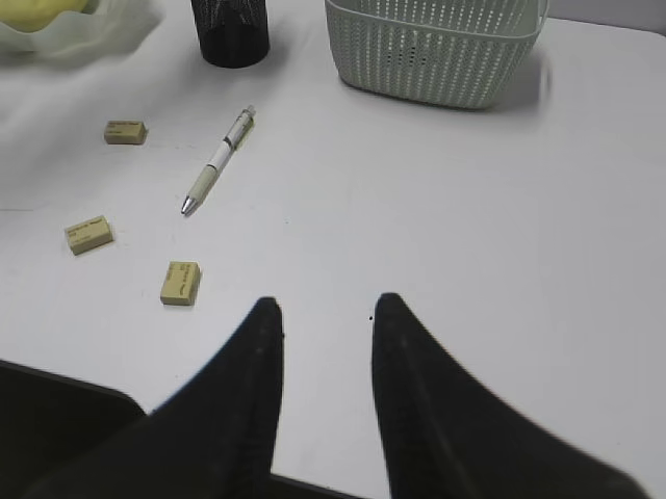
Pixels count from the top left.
(1) What's the range from the camera to the point at (x=390, y=142)? Report lengths in mm. Leave out the unit.
Solution: 470
(2) I'd like to know which is nearer the camera: the point at (x=393, y=340) or the pen.
Solution: point at (x=393, y=340)
(3) basket visible? (yes/no)
Solution: yes
